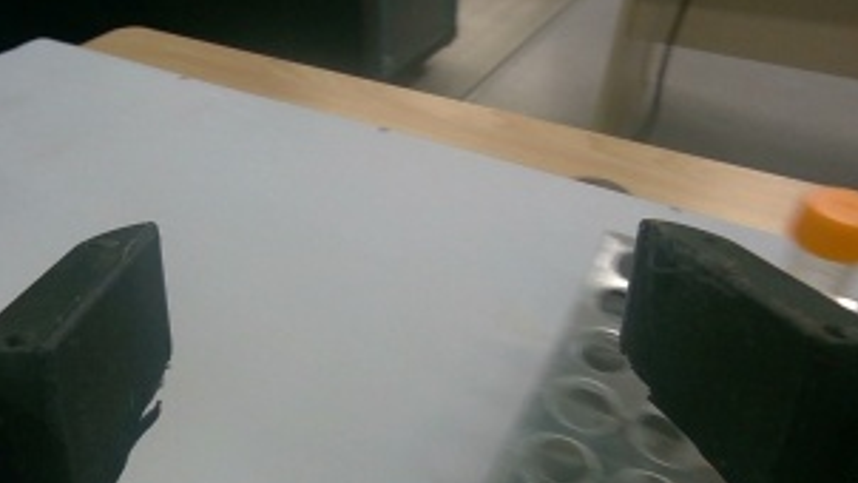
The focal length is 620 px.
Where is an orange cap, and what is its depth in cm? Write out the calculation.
Location: (842, 225)
Edges: (829, 260), (856, 191)
Span in the image = √((856 - 829)² + (260 - 191)²) = 74 px
Actual span ≈ 2.0 cm
Depth = focal length × actual span / span in the image = 620 × 2.0 / 74 = 16.8 cm
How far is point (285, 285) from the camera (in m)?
0.333
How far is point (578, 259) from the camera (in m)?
0.336
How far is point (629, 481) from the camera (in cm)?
16.3
